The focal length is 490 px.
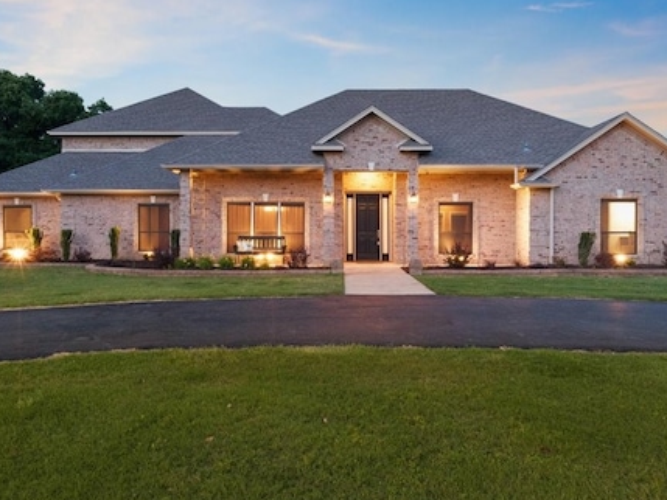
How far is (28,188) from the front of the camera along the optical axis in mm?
21199

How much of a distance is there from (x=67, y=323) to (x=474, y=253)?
13844 millimetres

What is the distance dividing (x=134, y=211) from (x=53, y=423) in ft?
56.3

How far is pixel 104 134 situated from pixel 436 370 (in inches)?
932

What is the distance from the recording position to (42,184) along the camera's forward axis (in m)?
21.2

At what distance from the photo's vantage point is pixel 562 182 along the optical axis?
55.3 ft

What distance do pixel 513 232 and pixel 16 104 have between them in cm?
3763

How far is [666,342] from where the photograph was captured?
6.55m

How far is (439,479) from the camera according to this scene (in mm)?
3281

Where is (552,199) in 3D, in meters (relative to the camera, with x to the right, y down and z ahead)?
(7.69, -1.76, 16.85)

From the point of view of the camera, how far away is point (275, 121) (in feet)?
64.8

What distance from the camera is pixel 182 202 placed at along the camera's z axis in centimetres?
1775

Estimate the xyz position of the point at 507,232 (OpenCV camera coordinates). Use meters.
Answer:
(6.49, -0.66, 17.92)

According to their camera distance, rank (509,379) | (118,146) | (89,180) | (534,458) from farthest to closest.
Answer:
1. (118,146)
2. (89,180)
3. (509,379)
4. (534,458)

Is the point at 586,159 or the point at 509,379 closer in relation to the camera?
the point at 509,379

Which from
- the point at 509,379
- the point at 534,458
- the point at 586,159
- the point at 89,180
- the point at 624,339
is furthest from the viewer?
the point at 89,180

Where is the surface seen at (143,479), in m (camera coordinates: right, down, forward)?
(-1.28, 1.55, 3.32)

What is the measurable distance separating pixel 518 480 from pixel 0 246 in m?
23.9

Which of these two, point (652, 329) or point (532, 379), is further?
point (652, 329)

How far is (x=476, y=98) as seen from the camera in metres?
21.9

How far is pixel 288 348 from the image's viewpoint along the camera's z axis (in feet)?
19.8

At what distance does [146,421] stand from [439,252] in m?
15.0

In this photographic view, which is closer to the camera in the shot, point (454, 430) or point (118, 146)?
point (454, 430)
